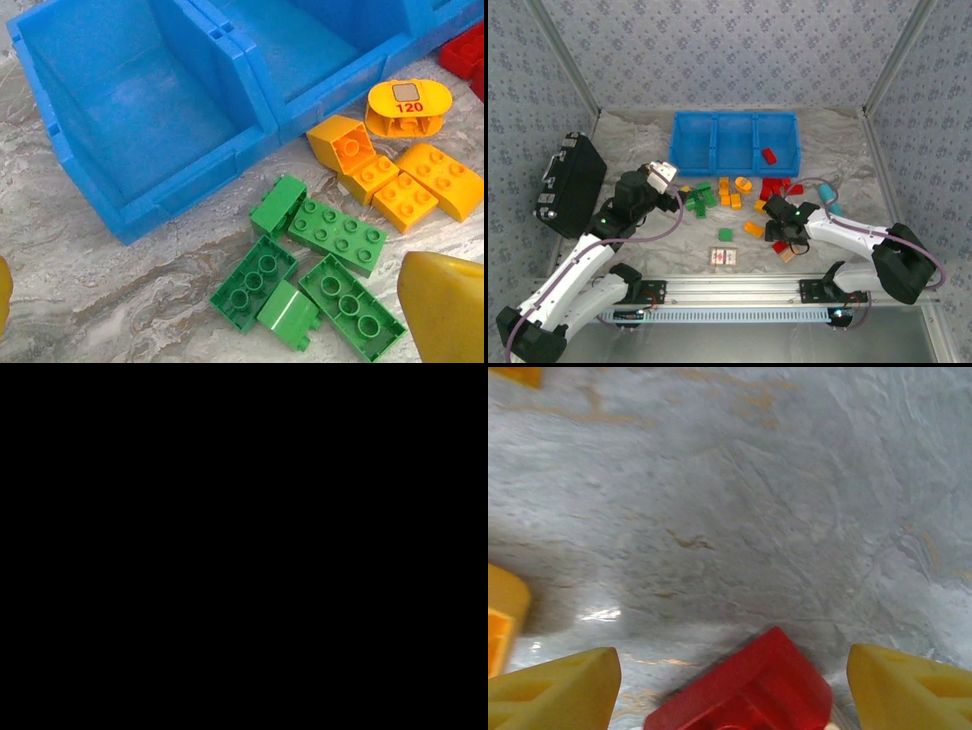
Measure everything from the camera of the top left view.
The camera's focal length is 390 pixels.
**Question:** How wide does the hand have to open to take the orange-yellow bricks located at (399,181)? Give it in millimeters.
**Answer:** 35 mm

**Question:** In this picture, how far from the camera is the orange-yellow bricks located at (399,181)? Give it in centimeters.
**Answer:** 29.2 cm

